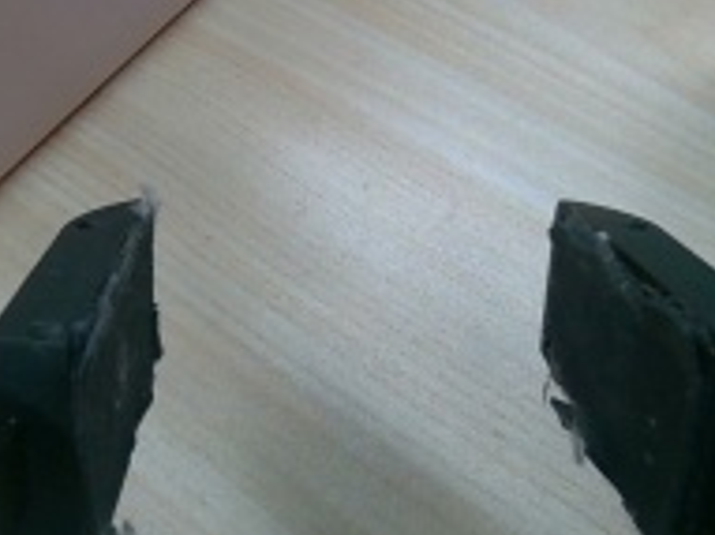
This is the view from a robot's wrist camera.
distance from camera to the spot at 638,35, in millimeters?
174 millimeters
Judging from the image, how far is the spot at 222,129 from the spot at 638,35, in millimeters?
90 millimeters
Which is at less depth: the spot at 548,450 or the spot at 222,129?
The spot at 548,450
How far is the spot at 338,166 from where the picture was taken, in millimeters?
159 millimeters
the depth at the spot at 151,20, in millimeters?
167 millimeters
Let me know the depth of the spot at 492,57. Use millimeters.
171 millimeters
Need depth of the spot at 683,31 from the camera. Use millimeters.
175 millimeters
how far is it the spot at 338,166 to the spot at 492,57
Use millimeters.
42 millimeters
